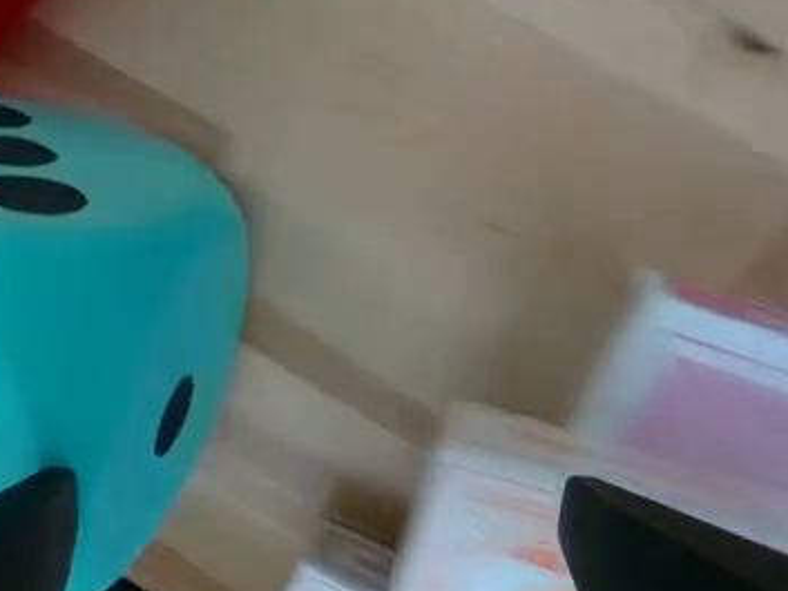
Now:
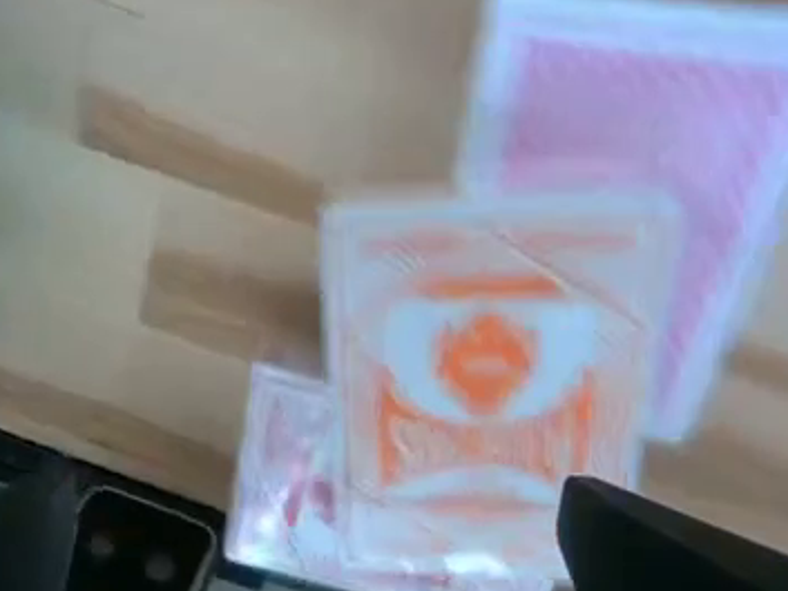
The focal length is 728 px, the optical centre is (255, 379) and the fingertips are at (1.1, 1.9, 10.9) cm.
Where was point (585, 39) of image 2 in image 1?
[743, 374]
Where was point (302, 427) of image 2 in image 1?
out of view
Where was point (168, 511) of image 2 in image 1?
out of view
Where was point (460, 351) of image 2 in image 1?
out of view
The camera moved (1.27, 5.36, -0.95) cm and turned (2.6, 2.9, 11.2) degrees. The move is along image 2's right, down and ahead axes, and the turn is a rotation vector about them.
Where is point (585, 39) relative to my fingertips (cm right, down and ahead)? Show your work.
In image 1: (743, 374)
Lens distortion: small
With the camera's turn undone = (743, 374) rotated by (-2.6, -2.9, -11.2) degrees = (684, 318)
Disparity in y = 318 - 39 = 279 px
Pixels from centre = 318 - 379 = -61 px
Depth = (focal length * move down - pixels from centre * move ahead) / disparity = (728 * 5.36 - (-61) * (-0.95)) / 279 = (3902.08 - 57.95) / 279 = 3844.13 / 279 = 13.8 cm
Right of the camera = (x - centre x) * depth / focal length = (585 - 255) * 13.8 / 728 = 6.3 cm
Down from the camera = (y - centre y) * depth / focal length = (39 - 379) * 13.8 / 728 = -6.4 cm
Offset = (right, down, depth) - fingertips = (6.3, -6.4, 13.8) - (1.1, 1.9, 10.9) = (5.2, -8.3, 2.9) cm
Between the fingers? no
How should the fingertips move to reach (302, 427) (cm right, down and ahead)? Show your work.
In image 1: out of view, so can't triangulate
Estimated depth: about 18.8 cm
Right of the camera = (x - centre x) * depth / focal length = (302 - 255) * 18.8 / 728 = 1.2 cm
Down from the camera = (y - centre y) * depth / focal length = (427 - 379) * 18.8 / 728 = 1.2 cm
Offset = (right, down, depth) - fingertips = (1.2, 1.2, 18.8) - (1.1, 1.9, 10.9) = (0.1, -0.7, 7.9) cm
Between the fingers? no
